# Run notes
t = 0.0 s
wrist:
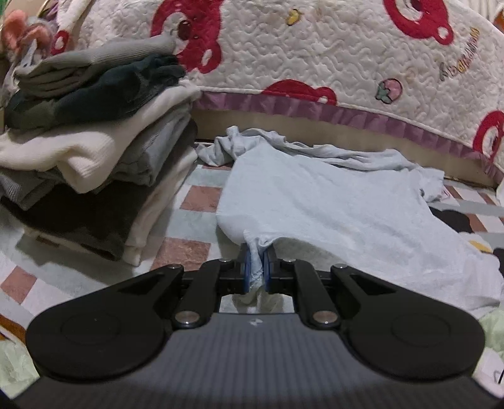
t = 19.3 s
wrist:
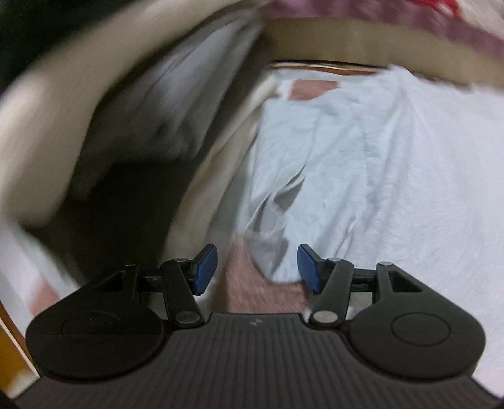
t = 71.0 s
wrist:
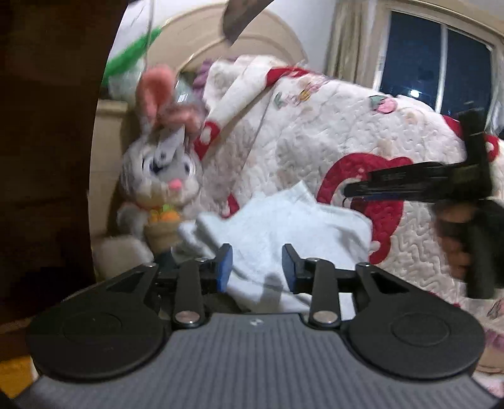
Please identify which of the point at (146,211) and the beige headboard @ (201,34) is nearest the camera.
the point at (146,211)

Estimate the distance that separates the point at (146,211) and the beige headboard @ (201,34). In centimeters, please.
82.8 centimetres

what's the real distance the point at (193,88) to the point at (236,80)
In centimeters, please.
16.7 centimetres

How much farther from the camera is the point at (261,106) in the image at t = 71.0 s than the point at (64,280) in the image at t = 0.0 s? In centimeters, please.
36.6 centimetres

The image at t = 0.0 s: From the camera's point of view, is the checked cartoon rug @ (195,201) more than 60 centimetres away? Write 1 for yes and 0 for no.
0

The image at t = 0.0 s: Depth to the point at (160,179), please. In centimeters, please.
32.9 centimetres

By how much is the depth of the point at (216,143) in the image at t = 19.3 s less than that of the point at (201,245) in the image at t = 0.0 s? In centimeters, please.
12.7 centimetres

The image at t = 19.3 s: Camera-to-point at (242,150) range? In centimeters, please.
21.0 centimetres

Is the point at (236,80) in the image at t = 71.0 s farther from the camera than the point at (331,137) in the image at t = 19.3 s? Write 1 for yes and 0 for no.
1

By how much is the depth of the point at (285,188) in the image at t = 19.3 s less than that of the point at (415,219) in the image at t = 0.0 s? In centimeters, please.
16.0 centimetres

